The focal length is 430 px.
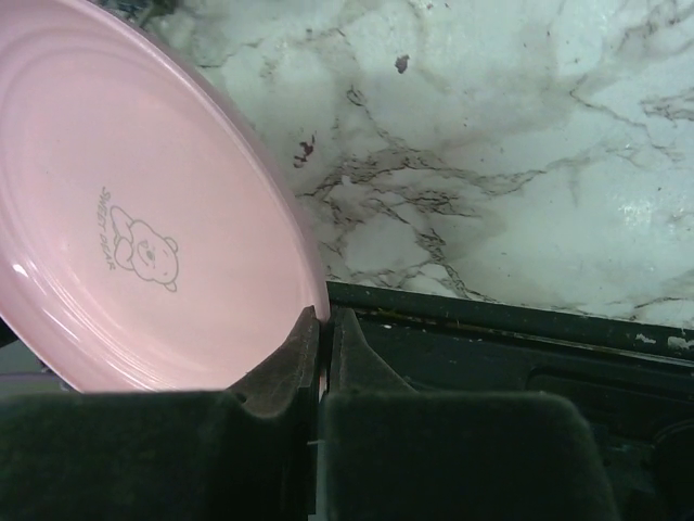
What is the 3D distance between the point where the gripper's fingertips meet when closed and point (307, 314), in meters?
0.016

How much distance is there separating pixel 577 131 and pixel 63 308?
28.1 cm

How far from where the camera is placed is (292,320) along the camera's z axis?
0.517 feet

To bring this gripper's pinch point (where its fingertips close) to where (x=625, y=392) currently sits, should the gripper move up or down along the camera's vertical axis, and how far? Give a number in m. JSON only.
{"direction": "down", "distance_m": 0.056}

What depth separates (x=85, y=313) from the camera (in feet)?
0.717

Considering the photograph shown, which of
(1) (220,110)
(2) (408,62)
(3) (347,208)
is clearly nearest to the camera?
(1) (220,110)

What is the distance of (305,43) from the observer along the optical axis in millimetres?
254

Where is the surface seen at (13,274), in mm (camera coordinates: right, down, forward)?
(-170, 5, 212)

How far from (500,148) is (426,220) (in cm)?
6.0

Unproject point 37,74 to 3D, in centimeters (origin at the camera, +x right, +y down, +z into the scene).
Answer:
(-11.1, -6.7, 14.9)

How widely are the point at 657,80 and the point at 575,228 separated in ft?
0.254

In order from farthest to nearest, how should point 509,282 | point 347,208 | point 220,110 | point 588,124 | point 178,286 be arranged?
point 347,208
point 509,282
point 588,124
point 178,286
point 220,110

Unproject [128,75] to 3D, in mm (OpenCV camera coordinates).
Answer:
(-70, -59, 132)

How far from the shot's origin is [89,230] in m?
0.192

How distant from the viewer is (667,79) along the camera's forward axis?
19.4 centimetres

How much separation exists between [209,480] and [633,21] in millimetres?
246

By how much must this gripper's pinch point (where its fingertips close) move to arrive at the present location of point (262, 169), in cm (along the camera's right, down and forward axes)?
(-1.7, -4.4, -3.9)

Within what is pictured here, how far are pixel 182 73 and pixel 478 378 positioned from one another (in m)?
0.256

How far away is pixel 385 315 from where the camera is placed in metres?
0.304

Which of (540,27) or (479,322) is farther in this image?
(479,322)

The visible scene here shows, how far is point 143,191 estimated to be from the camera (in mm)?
165

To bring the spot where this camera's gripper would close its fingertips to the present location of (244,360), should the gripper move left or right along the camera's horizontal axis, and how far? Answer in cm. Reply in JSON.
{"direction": "left", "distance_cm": 4.0}

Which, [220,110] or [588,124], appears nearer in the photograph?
[220,110]

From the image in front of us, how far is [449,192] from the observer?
251 mm

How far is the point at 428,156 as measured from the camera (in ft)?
0.817

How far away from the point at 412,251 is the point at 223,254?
0.468 feet
